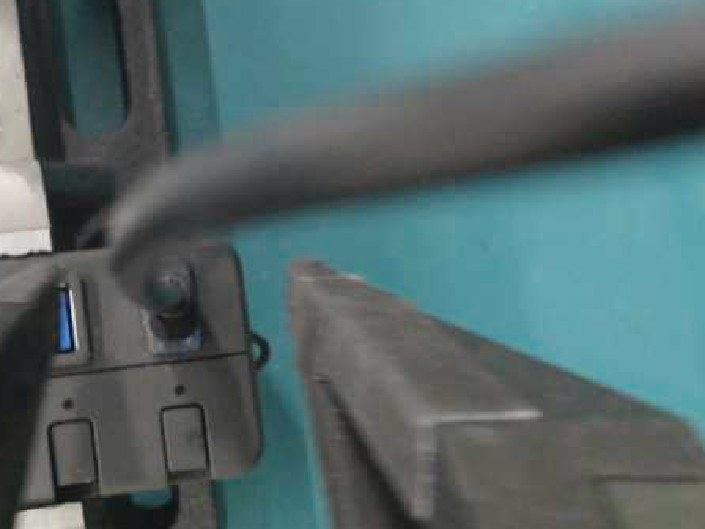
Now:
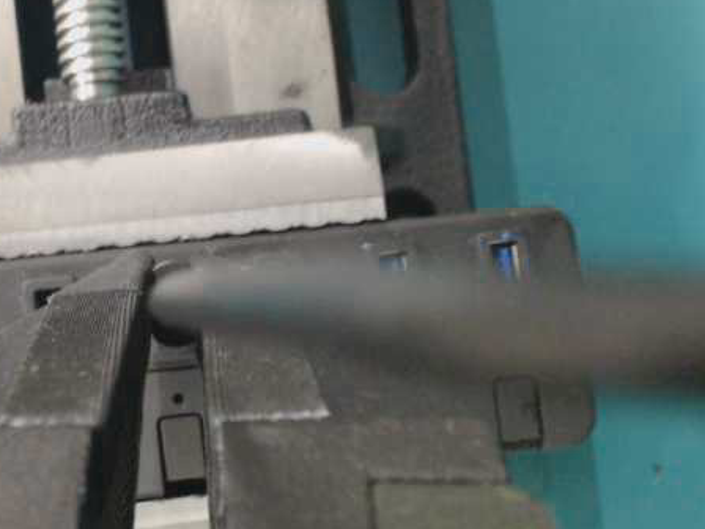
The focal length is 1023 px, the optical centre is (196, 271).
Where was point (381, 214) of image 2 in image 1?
[47, 247]
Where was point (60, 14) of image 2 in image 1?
out of view
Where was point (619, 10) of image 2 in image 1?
[332, 59]
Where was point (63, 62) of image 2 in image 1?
out of view
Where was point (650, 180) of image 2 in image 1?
[366, 221]
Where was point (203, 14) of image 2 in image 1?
out of view
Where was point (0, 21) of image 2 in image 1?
out of view
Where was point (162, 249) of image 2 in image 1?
out of view
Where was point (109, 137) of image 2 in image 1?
out of view
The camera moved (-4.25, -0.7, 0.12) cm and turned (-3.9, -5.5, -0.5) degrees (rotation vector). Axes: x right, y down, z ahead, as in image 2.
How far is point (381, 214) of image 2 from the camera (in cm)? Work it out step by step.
In image 1: (47, 247)
Lens distortion: small
Corrected for the turn = (47, 247) rotated by (3.9, 5.5, 0.5) degrees = (146, 177)
Shift in x = 146 - 381 = -235 px
Pixels from centre = 146 - 196 = -50 px
Depth = (focal length * move right - pixels from centre * move ahead) / shift = (1023 * (-4.25) - (-50) * 0.12) / (-235) = (-4347.75 - (-6)) / (-235) = -4341.75 / (-235) = 18.5 cm
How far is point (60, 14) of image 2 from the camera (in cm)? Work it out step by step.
In image 1: out of view, so can't triangulate
Depth ≈ 19.7 cm
